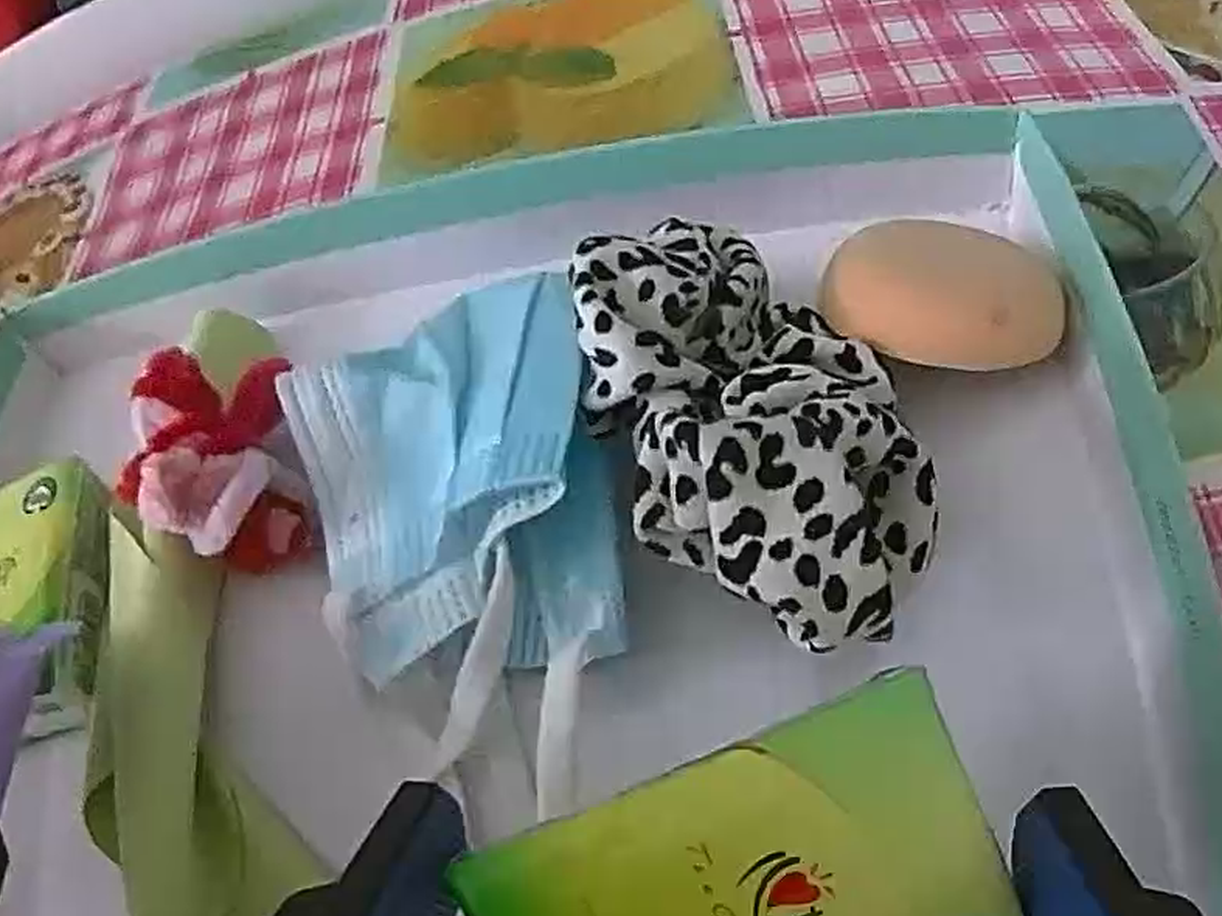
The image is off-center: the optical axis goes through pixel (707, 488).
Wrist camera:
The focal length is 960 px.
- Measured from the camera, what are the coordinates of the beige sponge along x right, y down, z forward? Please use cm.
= (4.0, -4.6, 17.0)
